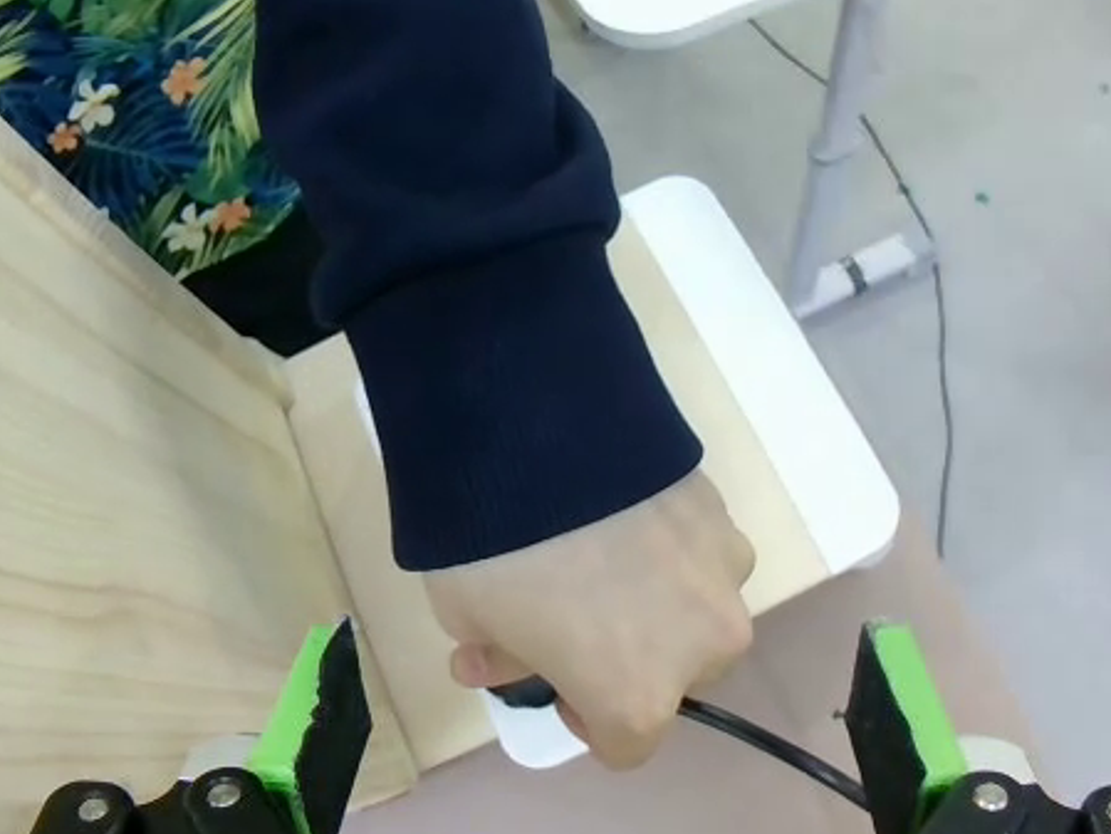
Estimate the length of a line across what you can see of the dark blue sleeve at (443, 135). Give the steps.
Actual span ≈ 7.3 cm
Endpoints: (300, 181), (571, 95)
Span in pixels = √((571 − 300)² + (181 − 95)²) = 284 px
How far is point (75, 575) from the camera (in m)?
0.17
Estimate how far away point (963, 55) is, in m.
1.55
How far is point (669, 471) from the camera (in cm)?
21.7
